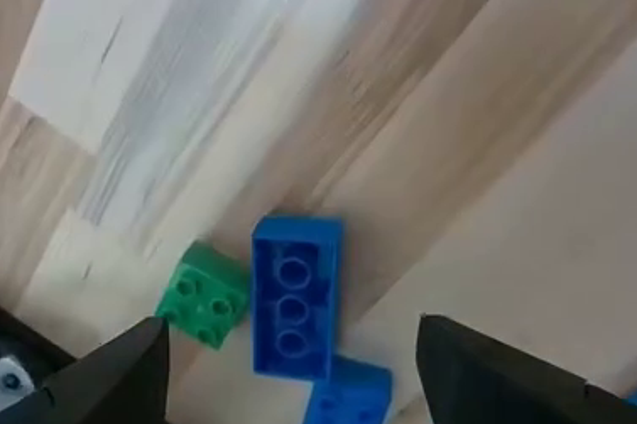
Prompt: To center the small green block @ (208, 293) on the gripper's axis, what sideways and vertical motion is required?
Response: 2.4 cm to the left and 3.9 cm down

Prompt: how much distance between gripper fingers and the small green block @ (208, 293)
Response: 11.9 cm

